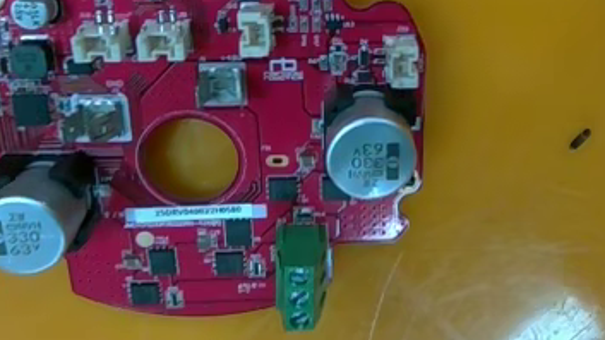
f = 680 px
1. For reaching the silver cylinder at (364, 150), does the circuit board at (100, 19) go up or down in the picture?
Down.
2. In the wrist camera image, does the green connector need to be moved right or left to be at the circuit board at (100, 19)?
Left.
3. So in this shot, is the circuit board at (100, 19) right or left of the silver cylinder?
Left.
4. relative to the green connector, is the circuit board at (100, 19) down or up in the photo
Up.
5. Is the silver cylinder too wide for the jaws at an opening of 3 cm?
No.
